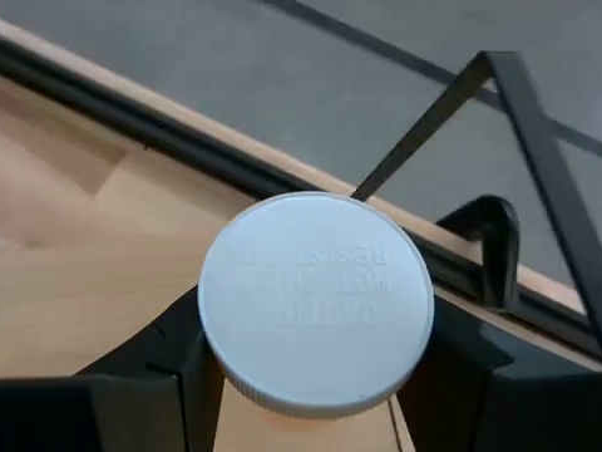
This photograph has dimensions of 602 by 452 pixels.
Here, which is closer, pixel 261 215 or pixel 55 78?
pixel 261 215

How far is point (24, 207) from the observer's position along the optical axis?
0.24 m

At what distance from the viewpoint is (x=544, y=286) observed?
0.28 metres

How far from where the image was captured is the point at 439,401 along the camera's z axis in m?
0.08

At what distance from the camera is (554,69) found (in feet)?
5.69

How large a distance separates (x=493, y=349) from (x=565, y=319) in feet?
0.83

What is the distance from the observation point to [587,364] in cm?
28.9

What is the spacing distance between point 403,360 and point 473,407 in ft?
0.04

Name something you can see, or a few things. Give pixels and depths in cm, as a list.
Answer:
- white-capped bottle (315, 299): 7.2 cm

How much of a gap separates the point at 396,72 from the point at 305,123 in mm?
439

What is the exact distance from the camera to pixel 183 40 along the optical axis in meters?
1.37

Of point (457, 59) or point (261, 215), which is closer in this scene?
point (261, 215)

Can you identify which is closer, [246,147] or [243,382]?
[243,382]

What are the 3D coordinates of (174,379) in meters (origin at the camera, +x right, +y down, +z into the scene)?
(-0.018, 0.022, 0.056)

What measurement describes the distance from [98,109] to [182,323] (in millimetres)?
241

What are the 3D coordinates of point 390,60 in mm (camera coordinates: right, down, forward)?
(331, -615, 1534)

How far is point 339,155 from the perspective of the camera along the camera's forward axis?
4.412 ft

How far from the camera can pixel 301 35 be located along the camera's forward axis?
1.49 m
